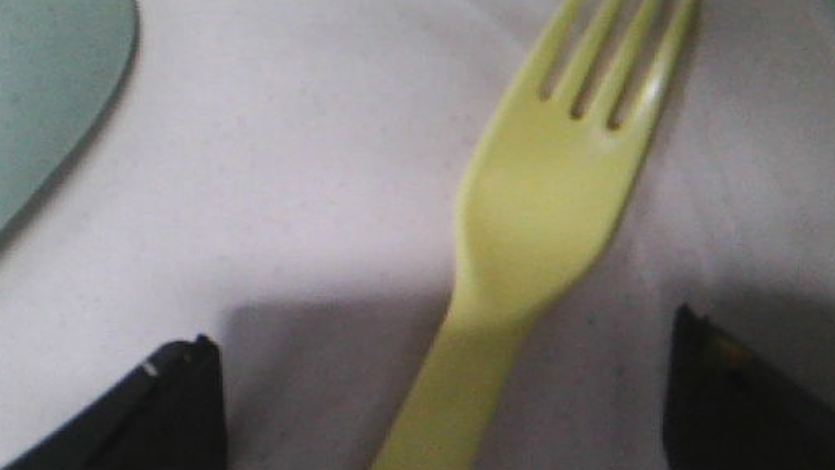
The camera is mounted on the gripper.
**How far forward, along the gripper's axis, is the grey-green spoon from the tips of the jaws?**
1.3 in.

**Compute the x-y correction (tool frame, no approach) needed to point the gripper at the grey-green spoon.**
Left by 2.7 in, up by 1.7 in.

